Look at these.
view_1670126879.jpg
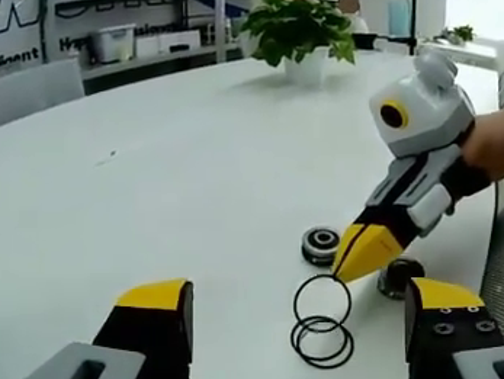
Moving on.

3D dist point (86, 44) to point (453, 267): 277.0 centimeters
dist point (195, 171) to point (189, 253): 18.0 centimeters
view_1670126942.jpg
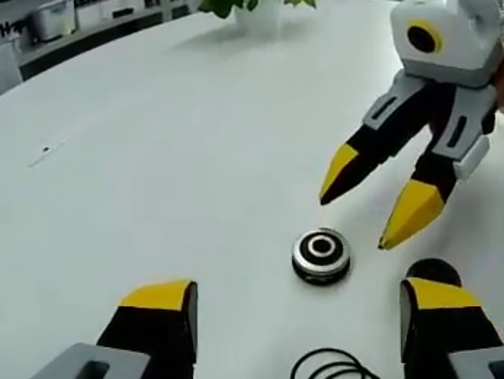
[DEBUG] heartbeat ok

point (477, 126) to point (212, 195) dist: 23.5 centimeters
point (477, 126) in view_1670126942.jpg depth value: 15.4 centimeters
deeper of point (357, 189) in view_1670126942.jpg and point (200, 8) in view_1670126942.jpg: point (200, 8) in view_1670126942.jpg
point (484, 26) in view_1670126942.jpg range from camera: 13.6 centimeters
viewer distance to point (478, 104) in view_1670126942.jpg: 15.8 centimeters
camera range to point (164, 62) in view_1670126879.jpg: 270.8 centimeters
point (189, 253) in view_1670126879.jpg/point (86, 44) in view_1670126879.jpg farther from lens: point (86, 44) in view_1670126879.jpg
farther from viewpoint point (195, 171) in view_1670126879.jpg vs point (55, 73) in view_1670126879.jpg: point (55, 73) in view_1670126879.jpg
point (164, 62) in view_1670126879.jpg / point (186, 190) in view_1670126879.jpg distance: 267.9 centimeters
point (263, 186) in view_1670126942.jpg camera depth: 30.1 centimeters
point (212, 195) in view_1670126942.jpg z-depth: 29.9 centimeters
